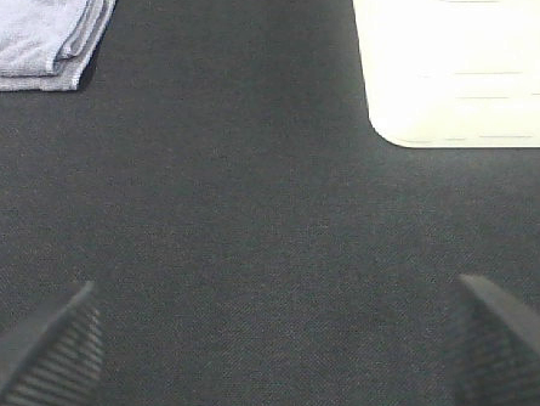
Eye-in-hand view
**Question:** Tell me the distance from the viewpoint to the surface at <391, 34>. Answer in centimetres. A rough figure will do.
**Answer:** Roughly 40 cm.

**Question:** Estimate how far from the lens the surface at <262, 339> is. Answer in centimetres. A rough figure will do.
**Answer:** Roughly 38 cm.

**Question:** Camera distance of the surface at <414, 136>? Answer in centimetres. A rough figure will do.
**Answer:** Roughly 45 cm.

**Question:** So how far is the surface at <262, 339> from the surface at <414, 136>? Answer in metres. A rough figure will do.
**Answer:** Roughly 0.19 m.

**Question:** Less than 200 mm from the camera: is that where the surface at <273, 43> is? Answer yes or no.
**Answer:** No.

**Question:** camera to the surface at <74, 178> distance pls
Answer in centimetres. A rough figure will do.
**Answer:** Roughly 46 cm.

